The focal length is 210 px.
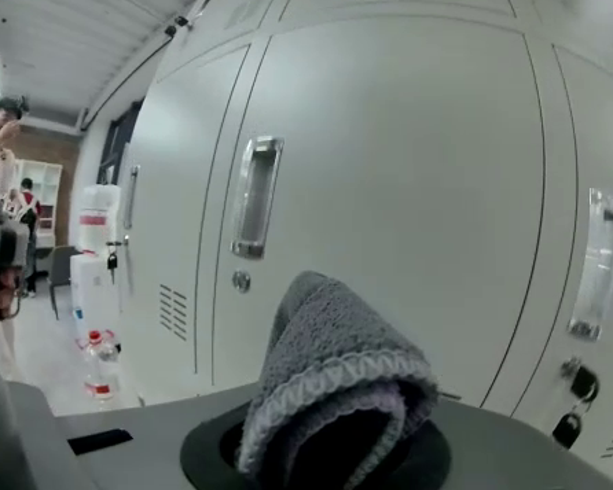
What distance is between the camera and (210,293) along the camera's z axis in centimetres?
20.6

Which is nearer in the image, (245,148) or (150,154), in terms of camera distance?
(245,148)

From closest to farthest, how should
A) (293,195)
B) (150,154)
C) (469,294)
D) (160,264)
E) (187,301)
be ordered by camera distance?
(469,294)
(293,195)
(187,301)
(160,264)
(150,154)

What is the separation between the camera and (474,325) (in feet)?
0.34

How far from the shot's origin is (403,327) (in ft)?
0.41

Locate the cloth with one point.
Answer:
(331, 365)

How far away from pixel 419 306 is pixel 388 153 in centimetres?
10.9

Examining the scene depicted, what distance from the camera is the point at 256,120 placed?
0.626 ft

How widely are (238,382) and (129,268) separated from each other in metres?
0.29

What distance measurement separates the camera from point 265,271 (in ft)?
0.58

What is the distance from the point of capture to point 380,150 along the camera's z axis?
14.0 centimetres

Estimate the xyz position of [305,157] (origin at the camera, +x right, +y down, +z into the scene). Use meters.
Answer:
(-0.001, -0.072, 0.165)

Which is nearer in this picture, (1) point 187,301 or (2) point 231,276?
(2) point 231,276

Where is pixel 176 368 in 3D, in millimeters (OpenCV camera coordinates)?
(-192, 173, 242)

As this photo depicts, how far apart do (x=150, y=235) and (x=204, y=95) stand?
0.678ft

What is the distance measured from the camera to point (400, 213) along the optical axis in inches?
5.21

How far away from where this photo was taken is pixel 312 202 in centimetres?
16.0

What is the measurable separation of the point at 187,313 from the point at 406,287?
240 mm
